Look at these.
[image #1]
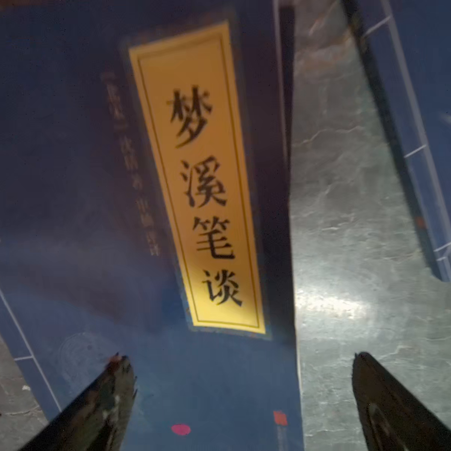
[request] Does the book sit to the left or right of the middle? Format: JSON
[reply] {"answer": "left"}
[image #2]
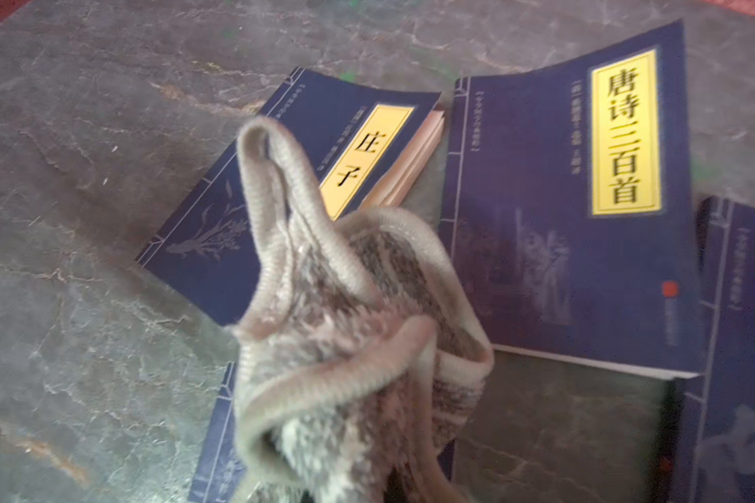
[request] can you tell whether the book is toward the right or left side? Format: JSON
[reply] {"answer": "right"}
